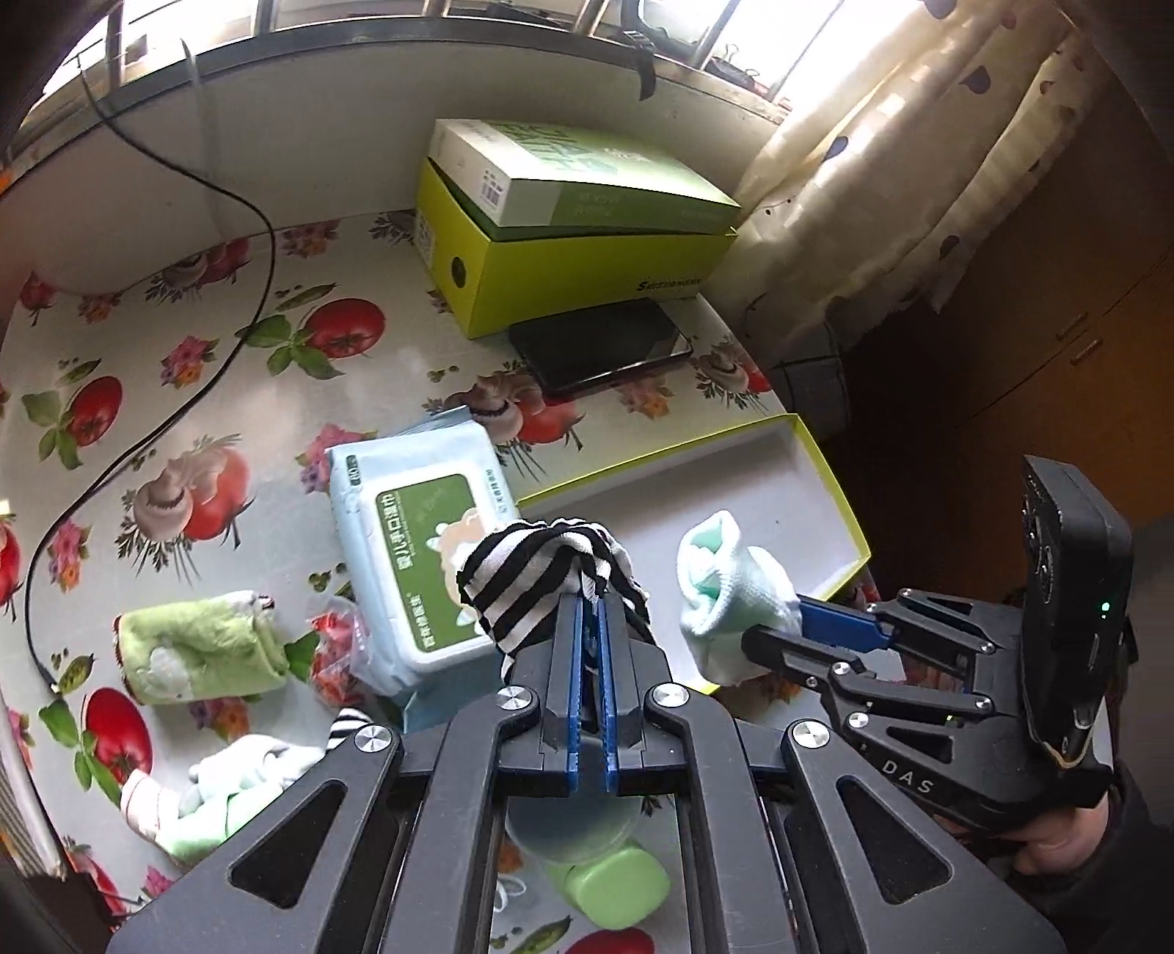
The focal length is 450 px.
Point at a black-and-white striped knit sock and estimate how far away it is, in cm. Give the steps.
Position in the image: (515, 577)
Edge pixels: (470, 606), (631, 570)
Apparent span = sqrt((631 - 470)^2 + (606 - 570)^2) = 165 px
Real span: about 5.0 cm
Depth = focal length * real span / apparent span = 450 * 5.0 / 165 = 13.6 cm
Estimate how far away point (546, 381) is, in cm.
33.6
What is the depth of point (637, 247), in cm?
33.6
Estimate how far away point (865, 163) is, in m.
0.297
